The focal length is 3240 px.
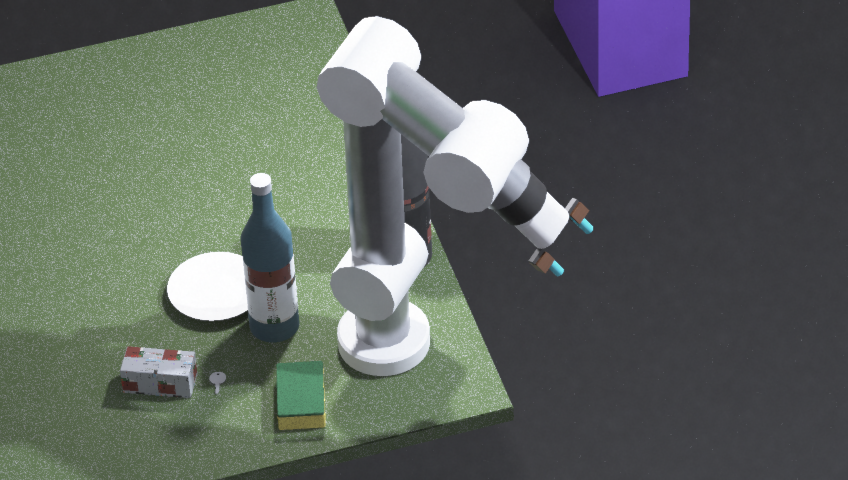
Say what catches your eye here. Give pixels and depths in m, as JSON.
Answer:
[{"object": "plate", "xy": [209, 286], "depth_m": 4.984}, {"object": "bottle", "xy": [269, 268], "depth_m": 4.789}]

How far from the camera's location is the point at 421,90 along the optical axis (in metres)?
4.44

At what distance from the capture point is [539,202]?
445.9cm

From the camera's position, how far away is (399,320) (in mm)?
4807

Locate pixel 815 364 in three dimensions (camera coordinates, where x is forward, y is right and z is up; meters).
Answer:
(5.747, 0.695, -0.221)

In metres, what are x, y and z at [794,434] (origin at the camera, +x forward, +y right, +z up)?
(5.629, 0.644, -0.338)

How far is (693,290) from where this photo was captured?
5891mm

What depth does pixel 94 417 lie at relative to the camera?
15.750 feet

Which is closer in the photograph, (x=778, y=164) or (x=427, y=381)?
(x=427, y=381)

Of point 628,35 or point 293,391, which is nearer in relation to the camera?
point 293,391

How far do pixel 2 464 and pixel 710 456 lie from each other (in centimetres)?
140.7

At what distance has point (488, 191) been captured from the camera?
14.356 ft

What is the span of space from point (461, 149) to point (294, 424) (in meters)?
0.61

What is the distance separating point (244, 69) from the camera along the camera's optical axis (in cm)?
535.1

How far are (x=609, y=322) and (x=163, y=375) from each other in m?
1.27

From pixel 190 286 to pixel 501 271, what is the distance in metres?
1.08

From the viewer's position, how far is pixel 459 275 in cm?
594.0

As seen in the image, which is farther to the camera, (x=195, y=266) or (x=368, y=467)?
(x=368, y=467)
